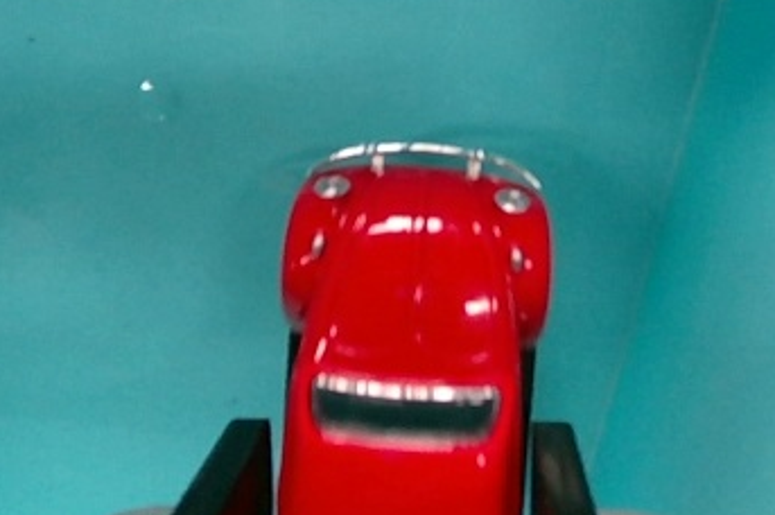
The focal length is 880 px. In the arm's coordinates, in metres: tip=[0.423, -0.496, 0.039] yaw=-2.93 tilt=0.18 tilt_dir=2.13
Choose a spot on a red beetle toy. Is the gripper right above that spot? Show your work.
Red beetle toy: pixel (410, 373)
Going straight down, the gripper lands at: (404, 468)
Offset right in the picture ≈ 0.002 m
Offset up in the picture ≈ 0.036 m
Picture right, in the arm's axes = (cos(yaw), sin(yaw)) = (cos(-2.93), sin(-2.93)) = (-0.978, -0.210)
Picture up, in the arm's axes = (-sin(yaw), cos(yaw)) = (0.210, -0.978)
Move = offset right · picture right + offset up · picture up = 0.002 · (-0.978, -0.210) + 0.036 · (0.210, -0.978) = (0.006, -0.036) m
New position = tip + move = (0.423, -0.496) + (0.006, -0.036) = (0.429, -0.532) m
Length of the move = √(0.006² + (-0.036)²) = 0.036 m
Lined up (within 0.02 m)? 0.036 ≥ 0.02, so no
